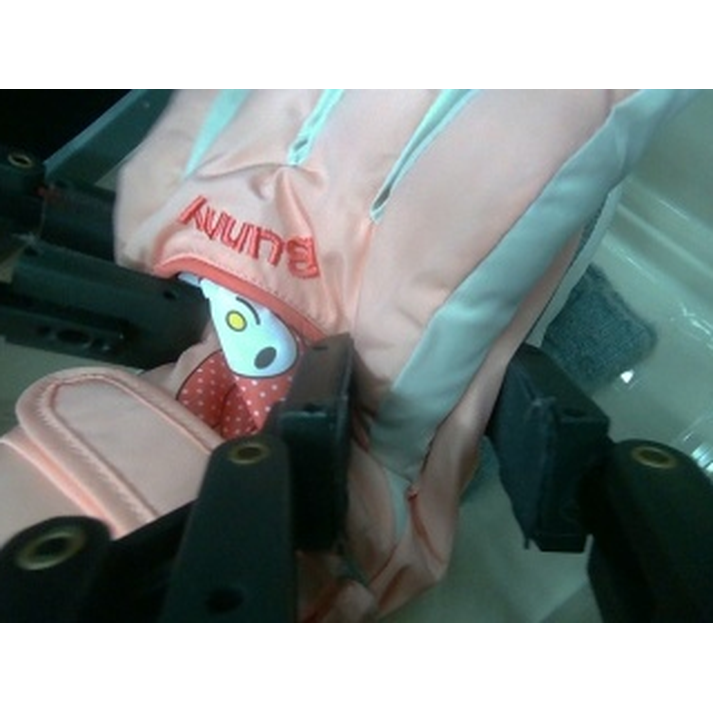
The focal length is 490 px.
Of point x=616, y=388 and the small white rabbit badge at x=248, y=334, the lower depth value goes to the small white rabbit badge at x=248, y=334.
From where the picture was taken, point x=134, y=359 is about 10.1 cm away.
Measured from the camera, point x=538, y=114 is 5.9 cm away.
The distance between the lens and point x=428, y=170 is 7.1 cm.
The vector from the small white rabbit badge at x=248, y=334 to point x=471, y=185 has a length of 4.8 cm.
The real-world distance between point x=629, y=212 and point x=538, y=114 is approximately 14.4 cm.
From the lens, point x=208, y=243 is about 9.1 cm away.
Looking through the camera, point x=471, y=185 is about 6.6 cm away.
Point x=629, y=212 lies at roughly 17.7 cm from the camera.
